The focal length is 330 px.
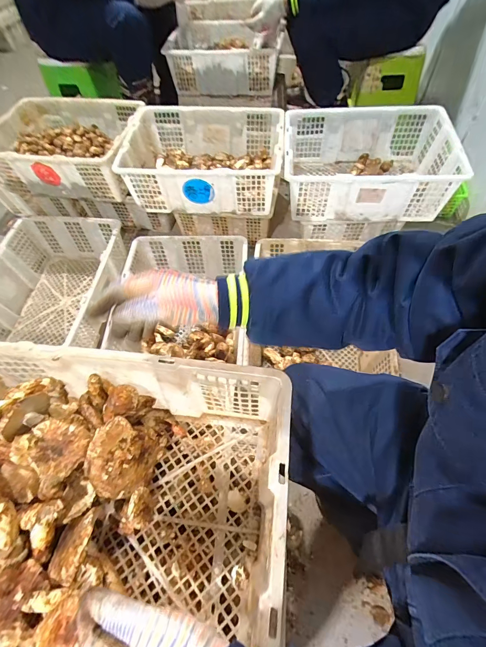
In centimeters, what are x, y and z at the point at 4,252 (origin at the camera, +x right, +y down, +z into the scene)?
(-72.5, -21.7, 99.6)

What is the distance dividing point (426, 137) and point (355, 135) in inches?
8.01

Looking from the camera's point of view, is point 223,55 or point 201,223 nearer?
point 201,223

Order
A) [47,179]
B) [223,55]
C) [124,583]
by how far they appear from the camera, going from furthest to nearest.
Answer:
[223,55], [47,179], [124,583]

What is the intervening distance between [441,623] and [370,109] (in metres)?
1.125

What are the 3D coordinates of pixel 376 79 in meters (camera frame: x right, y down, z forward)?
(0.522, -0.956, 1.281)

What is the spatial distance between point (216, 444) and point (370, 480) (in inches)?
8.88

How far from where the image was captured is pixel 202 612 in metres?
0.408

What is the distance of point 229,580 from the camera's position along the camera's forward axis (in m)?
0.426

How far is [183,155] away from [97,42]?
62.7cm

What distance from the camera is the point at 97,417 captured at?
0.460 meters

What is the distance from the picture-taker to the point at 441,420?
0.224 m

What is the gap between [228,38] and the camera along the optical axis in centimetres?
141.7

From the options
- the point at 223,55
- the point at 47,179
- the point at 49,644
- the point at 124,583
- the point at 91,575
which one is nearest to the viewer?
the point at 49,644

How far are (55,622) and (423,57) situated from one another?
1.740 m

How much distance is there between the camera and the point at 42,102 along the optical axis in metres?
1.139

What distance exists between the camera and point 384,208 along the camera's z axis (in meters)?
0.914

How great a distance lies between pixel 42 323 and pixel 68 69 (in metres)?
1.095

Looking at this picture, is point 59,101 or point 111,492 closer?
point 111,492

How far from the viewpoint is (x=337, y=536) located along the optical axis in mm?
718

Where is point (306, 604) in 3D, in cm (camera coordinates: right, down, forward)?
(12.9, 56.8, 66.0)

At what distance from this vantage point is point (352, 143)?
104.2cm
